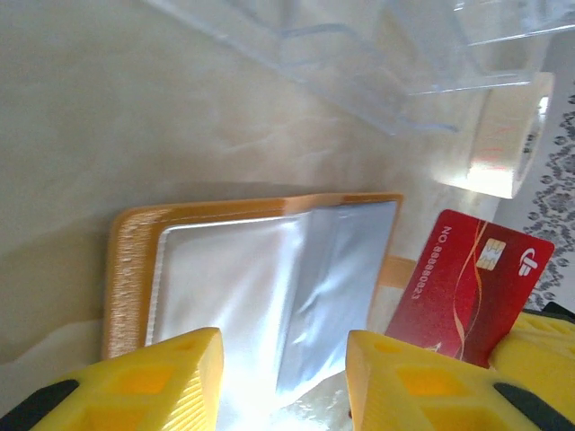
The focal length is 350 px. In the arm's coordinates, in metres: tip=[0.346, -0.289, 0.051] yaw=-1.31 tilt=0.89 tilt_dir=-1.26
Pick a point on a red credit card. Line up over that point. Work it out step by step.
Red credit card: at (478, 271)
Going straight down, the gripper lands at: (222, 309)
Offset right in the image ~ 0.069 m
Offset up in the image ~ 0.002 m
Image right, in the arm's axes = (cos(yaw), sin(yaw)) = (cos(-1.31), sin(-1.31)) = (0.258, -0.966)
Image up, in the arm's axes = (-sin(yaw), cos(yaw)) = (0.966, 0.258)
Move = offset right * image right + offset up * image up = 0.069 * (0.258, -0.966) + 0.002 * (0.966, 0.258) = (0.020, -0.066) m
Target = tip + move = (0.346, -0.289) + (0.020, -0.066) = (0.366, -0.355) m
Distance to move = sqrt(0.020**2 + (-0.066)**2) = 0.069 m
Already lined up (within 0.02 m)? 0.069 >= 0.02, so no
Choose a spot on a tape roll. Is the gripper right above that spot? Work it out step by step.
Tape roll: at (512, 123)
Going straight down, the gripper lands at: (222, 309)
Offset right in the image ~ 0.300 m
Offset up in the image ~ 0.023 m
Image right, in the arm's axes = (cos(yaw), sin(yaw)) = (cos(-1.31), sin(-1.31)) = (0.258, -0.966)
Image up, in the arm's axes = (-sin(yaw), cos(yaw)) = (0.966, 0.258)
Move = offset right * image right + offset up * image up = 0.300 * (0.258, -0.966) + 0.023 * (0.966, 0.258) = (0.100, -0.284) m
Target = tip + move = (0.346, -0.289) + (0.100, -0.284) = (0.446, -0.573) m
Distance to move = sqrt(0.100**2 + (-0.284)**2) = 0.301 m
Lined up (within 0.02 m)? 0.301 >= 0.02, so no
